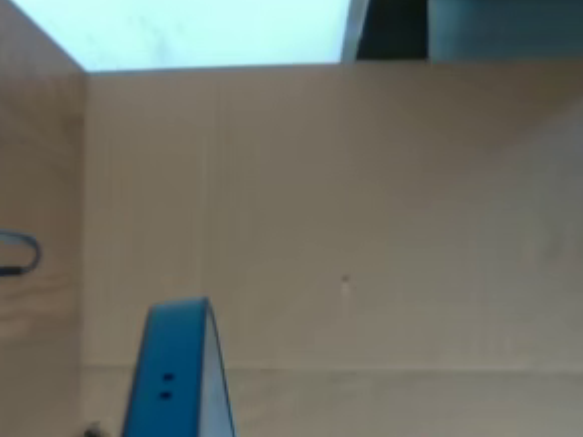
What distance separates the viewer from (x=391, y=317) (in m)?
0.838

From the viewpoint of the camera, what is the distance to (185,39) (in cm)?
81.2

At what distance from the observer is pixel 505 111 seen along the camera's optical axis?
2.807 feet

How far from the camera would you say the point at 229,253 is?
0.865 meters

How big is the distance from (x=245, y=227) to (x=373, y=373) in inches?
9.96

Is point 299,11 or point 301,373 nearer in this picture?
point 299,11

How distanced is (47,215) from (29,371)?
0.604 feet

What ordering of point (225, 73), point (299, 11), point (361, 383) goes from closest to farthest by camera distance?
point (299, 11) < point (361, 383) < point (225, 73)

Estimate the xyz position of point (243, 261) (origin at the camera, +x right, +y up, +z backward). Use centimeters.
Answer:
(-6.5, -5.8, -86.2)

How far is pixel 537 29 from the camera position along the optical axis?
34.23 inches

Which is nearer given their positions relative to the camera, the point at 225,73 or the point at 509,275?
the point at 509,275

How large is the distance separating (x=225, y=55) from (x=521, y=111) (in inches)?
15.40

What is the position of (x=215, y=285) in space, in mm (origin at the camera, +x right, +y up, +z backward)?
(-102, -90, -861)

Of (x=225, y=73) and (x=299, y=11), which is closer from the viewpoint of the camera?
(x=299, y=11)

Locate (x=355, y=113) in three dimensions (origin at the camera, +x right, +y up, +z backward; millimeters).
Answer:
(84, 138, -874)

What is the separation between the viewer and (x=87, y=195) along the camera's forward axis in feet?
2.931

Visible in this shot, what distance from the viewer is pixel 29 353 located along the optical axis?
2.346ft

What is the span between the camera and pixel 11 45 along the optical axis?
0.687 meters

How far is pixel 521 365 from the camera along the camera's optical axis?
2.688 feet

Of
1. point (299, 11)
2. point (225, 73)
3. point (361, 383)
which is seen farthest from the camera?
point (225, 73)

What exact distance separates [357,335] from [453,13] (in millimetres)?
444

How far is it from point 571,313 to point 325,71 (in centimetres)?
44.4

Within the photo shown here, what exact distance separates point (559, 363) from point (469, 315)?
0.124m
